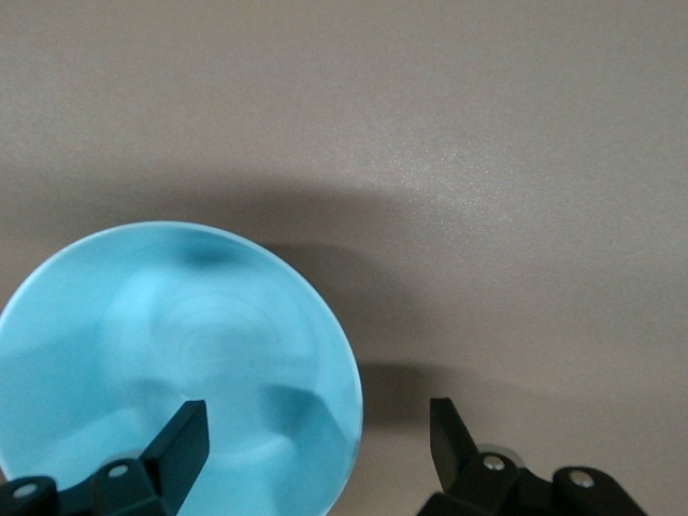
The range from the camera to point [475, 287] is 17.1 cm.
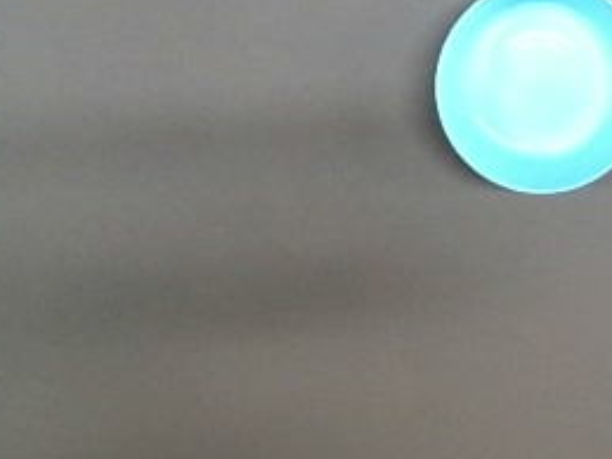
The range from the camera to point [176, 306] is 60.2 cm.
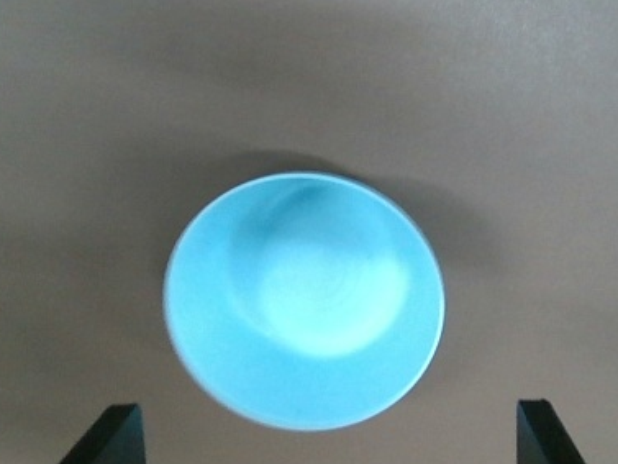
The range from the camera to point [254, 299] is 32.6 cm.
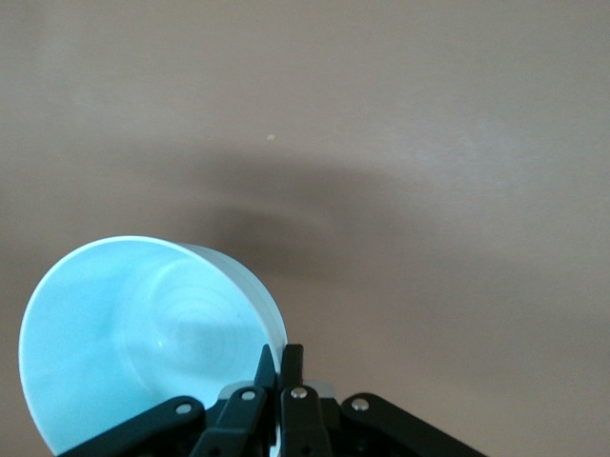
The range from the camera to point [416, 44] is 30.5 cm.
